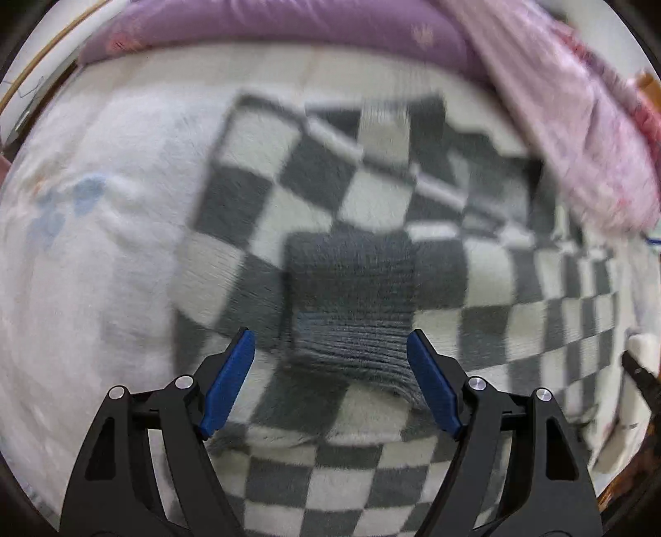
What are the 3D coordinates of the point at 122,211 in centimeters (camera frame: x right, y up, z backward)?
(-19.3, 5.0, -17.6)

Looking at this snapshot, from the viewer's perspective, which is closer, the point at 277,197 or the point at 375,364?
the point at 375,364

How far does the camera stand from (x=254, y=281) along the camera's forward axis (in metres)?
0.177

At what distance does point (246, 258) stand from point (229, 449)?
0.147m

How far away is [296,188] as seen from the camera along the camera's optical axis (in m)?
0.197

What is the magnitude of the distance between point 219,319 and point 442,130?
282mm

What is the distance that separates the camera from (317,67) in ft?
0.763

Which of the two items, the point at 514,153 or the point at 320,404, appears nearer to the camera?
the point at 320,404

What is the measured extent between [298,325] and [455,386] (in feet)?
0.349

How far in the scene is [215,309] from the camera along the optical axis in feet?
0.565

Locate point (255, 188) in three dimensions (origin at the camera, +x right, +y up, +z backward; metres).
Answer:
(-0.060, 0.062, -0.193)

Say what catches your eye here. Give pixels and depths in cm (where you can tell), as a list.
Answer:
- bed (103, 256)
- checkered grey-and-white sweater (372, 198): 20.3 cm
- purple quilt (288, 24)

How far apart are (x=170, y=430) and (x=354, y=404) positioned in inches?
5.00

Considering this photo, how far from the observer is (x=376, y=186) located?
0.674 ft

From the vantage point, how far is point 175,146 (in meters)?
0.194

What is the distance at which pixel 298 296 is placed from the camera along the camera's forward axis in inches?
6.43

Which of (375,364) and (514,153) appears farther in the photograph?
(514,153)

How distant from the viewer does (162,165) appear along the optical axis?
189mm
